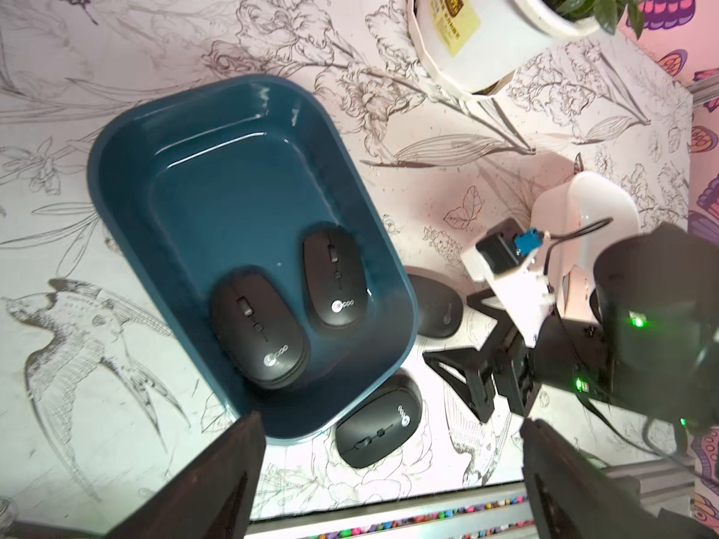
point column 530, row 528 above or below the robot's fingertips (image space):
Below.
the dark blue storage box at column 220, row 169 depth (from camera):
26.5 centimeters.
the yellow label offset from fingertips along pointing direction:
31.3 centimeters.
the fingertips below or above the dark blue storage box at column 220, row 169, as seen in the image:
Below.
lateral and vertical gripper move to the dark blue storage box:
Left: 15.1 centimeters; up: 3.8 centimeters.
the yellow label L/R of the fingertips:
Right.
